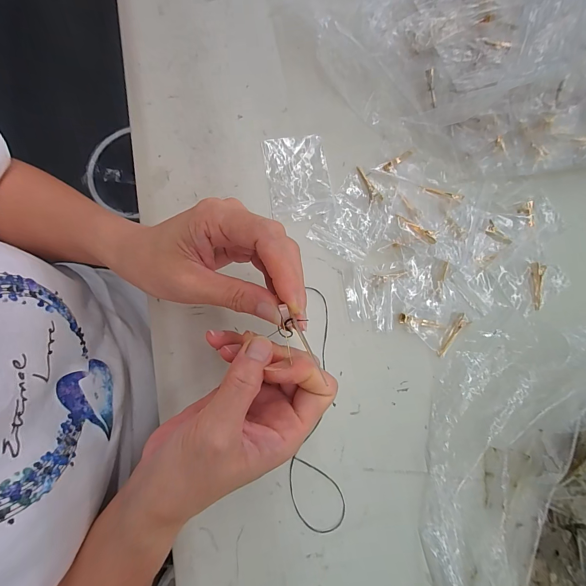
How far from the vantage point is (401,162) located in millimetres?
309

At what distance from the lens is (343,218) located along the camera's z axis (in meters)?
0.29

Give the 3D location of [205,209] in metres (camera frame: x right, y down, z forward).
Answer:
(-0.050, -0.048, 0.175)

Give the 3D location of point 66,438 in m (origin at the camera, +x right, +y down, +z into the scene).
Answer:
(-0.165, 0.106, 0.223)

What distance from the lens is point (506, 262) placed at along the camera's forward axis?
0.942ft

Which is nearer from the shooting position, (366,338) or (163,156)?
(366,338)

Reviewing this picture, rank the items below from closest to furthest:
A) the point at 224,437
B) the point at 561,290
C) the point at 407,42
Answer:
1. the point at 224,437
2. the point at 561,290
3. the point at 407,42

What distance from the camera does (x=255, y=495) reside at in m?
0.25

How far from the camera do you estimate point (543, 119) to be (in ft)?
0.95

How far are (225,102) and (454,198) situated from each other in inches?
10.01

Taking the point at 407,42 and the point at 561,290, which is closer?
the point at 561,290

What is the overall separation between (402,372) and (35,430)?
11.04 inches

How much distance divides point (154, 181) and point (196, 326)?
15.0 centimetres

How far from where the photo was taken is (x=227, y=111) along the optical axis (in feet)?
1.05

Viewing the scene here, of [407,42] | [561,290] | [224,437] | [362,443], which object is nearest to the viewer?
[224,437]

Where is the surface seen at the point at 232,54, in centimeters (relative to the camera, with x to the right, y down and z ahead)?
(-6.7, -26.1, 33.5)

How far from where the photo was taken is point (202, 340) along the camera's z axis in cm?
27.5

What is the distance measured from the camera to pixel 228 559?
24.2 cm

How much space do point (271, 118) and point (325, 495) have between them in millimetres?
358

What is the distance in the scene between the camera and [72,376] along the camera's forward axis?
243 mm

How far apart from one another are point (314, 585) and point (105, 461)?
193mm

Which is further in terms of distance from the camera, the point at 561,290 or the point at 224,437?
the point at 561,290

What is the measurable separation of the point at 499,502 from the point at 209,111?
0.45 metres
